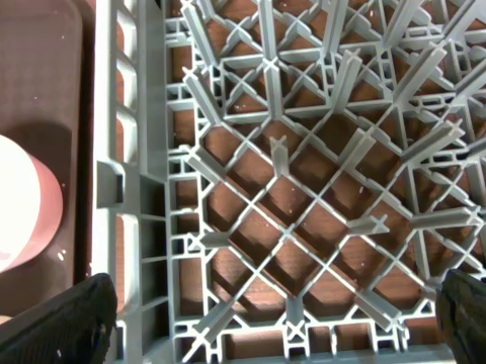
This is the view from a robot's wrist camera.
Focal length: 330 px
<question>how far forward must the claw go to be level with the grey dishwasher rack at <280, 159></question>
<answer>approximately 13 centimetres</answer>
